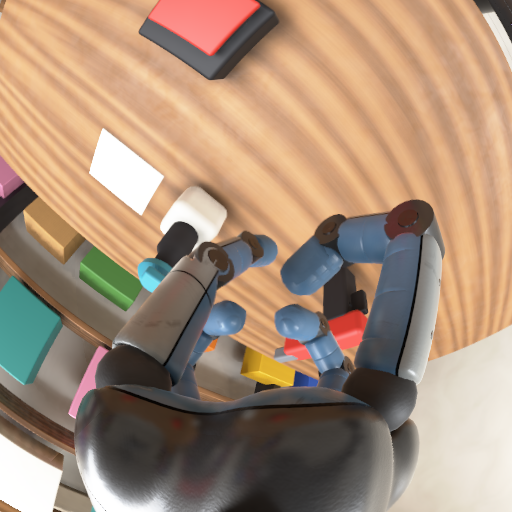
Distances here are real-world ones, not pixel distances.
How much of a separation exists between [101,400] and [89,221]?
67.1cm

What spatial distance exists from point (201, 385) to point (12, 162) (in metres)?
1.502

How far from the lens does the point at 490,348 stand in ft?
3.661

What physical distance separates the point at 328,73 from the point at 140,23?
0.980 ft

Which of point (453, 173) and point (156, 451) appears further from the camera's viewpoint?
point (453, 173)

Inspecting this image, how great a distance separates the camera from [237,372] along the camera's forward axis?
4.921ft

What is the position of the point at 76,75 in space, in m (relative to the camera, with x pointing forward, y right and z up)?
(0.246, -0.344, 0.346)

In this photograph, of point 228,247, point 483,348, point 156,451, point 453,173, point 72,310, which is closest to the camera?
point 156,451

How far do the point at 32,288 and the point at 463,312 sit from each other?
1.530 m

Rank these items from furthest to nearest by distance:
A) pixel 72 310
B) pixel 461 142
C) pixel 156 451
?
pixel 72 310 > pixel 461 142 > pixel 156 451

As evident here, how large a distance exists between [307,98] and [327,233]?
0.894ft

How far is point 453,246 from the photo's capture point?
0.355m

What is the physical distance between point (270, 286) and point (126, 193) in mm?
394

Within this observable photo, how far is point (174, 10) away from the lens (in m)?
0.141

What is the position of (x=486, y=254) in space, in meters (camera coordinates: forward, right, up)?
(0.339, 0.527, 0.003)

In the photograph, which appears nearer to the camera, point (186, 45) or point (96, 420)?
point (96, 420)

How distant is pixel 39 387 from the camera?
2.080ft

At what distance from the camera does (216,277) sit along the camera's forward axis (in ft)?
0.253

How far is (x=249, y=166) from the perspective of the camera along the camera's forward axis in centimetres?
35.1

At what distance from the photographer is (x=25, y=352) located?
47.1 centimetres

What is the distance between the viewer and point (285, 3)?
164 millimetres

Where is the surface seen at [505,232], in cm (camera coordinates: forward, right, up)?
(28.7, 54.4, 5.1)

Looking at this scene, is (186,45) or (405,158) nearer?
(186,45)
